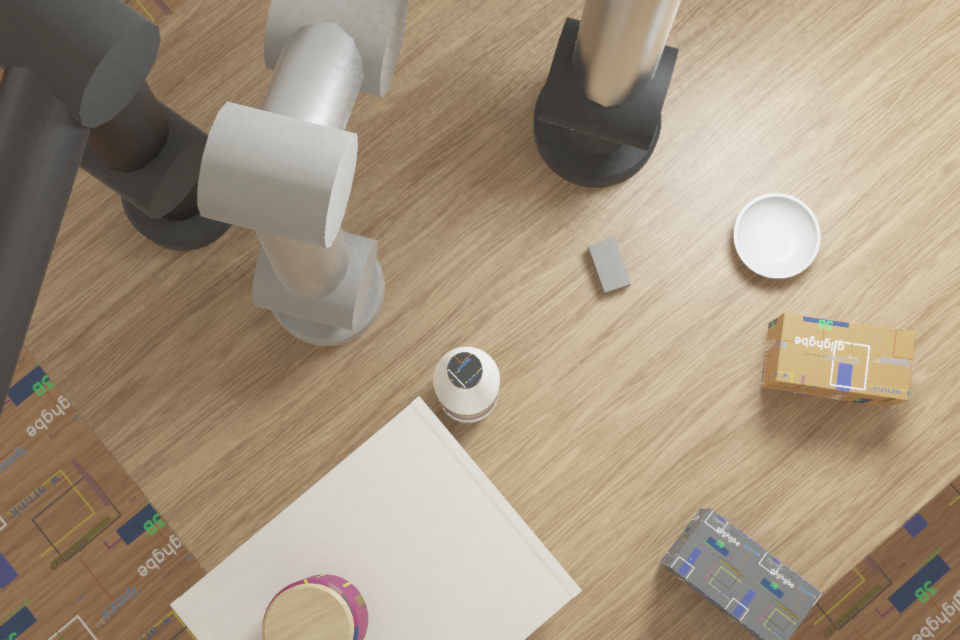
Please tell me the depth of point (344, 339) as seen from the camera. Depth: 1.40 meters.
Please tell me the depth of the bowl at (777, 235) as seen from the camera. Depth: 1.44 meters.
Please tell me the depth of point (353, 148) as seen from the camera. Depth: 1.06 meters.
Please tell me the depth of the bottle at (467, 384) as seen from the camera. Depth: 1.19 meters.
